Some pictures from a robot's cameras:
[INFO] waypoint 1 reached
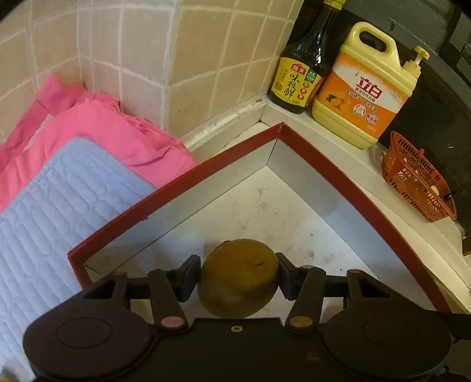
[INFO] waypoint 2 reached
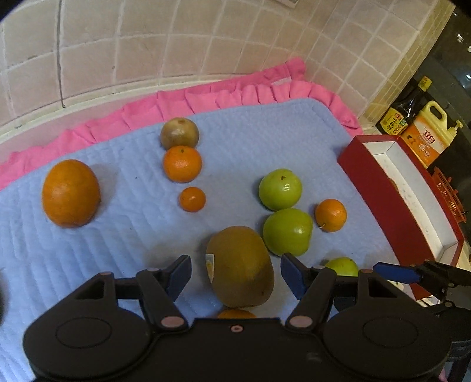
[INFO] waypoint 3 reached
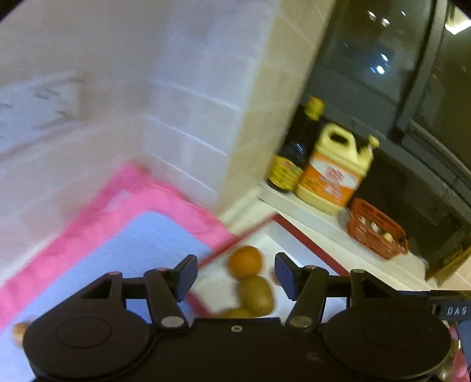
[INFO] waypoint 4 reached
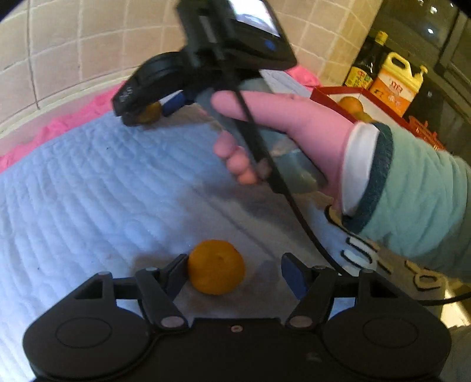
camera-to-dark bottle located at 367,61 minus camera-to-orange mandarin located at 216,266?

Approximately 36.4 centimetres.

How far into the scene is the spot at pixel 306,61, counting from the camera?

Approximately 42.7 centimetres.

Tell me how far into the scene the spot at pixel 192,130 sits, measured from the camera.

Approximately 26.3 centimetres.

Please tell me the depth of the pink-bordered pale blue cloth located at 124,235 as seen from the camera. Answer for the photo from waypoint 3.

Approximately 35.8 centimetres.

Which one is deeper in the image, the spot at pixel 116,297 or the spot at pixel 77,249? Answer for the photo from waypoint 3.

The spot at pixel 77,249.

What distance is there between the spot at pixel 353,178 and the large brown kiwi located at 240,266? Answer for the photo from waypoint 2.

Approximately 30.5 centimetres.

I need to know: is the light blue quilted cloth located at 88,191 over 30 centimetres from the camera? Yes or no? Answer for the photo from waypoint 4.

No.

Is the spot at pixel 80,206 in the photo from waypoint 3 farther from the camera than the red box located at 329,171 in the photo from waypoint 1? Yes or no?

Yes.

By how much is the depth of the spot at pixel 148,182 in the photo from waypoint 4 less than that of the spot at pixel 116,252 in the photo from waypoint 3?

13.4 centimetres.

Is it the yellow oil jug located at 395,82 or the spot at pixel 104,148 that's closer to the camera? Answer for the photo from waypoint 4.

The spot at pixel 104,148.

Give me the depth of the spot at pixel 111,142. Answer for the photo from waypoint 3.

Approximately 33.0 centimetres.

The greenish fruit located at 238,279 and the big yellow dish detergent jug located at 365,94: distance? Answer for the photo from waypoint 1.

Approximately 35.5 centimetres.

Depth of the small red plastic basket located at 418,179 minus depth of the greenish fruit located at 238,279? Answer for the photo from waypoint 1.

Approximately 16.4 centimetres.

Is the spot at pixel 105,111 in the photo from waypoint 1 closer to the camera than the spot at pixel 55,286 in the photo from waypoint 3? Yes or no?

Yes.

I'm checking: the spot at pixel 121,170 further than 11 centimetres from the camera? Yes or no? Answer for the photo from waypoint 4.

Yes.

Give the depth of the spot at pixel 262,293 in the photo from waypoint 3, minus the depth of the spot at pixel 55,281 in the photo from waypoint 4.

18.6 centimetres.

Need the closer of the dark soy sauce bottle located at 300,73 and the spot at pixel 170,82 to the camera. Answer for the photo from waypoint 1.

The spot at pixel 170,82.

